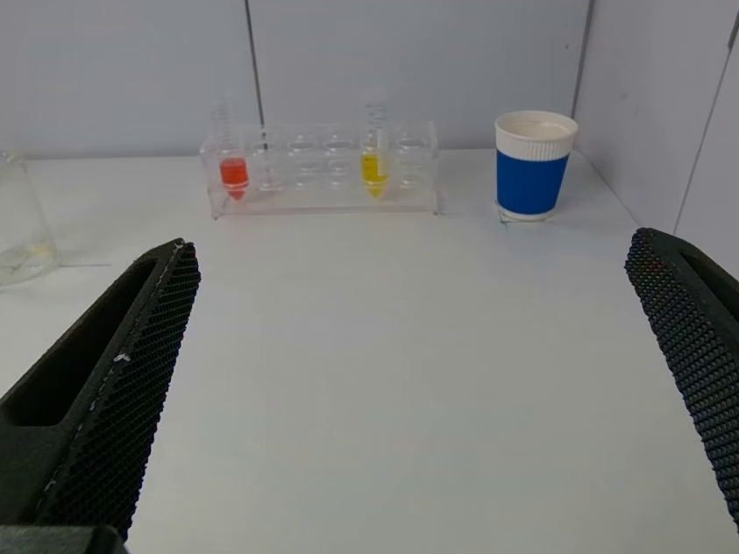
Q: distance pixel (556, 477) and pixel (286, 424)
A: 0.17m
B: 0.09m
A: A
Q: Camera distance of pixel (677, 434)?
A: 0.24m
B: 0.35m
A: B
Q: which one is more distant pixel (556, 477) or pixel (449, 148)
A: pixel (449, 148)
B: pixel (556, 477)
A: A
